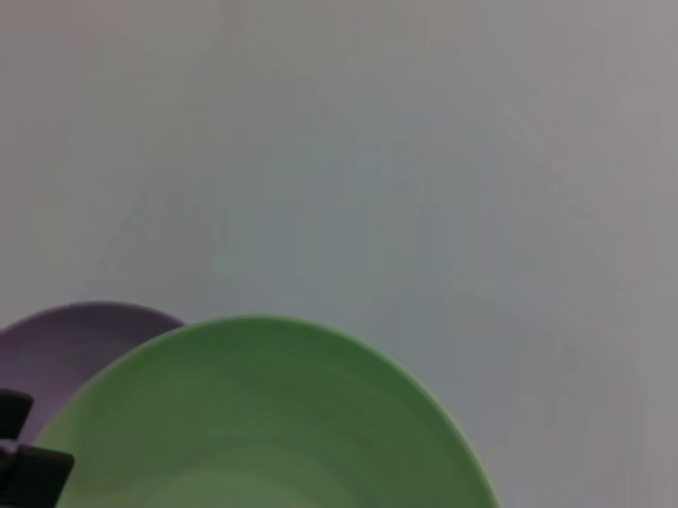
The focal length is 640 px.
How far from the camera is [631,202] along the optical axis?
587 millimetres

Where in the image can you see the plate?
(264, 424)

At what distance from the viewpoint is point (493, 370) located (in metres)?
0.556

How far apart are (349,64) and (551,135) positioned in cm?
21.3

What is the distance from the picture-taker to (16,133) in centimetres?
64.8

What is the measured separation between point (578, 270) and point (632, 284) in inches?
1.81

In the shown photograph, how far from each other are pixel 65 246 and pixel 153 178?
10.4 cm

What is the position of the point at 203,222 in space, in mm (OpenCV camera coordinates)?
(-136, -31, 614)

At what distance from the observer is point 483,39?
650 mm

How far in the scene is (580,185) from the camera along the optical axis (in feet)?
1.960

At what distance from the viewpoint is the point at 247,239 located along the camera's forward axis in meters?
0.607

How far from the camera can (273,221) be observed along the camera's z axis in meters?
0.611

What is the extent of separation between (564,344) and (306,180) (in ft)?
0.916

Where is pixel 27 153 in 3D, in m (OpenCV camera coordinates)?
(-0.316, -0.101, 0.642)

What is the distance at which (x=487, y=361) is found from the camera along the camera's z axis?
0.559 metres
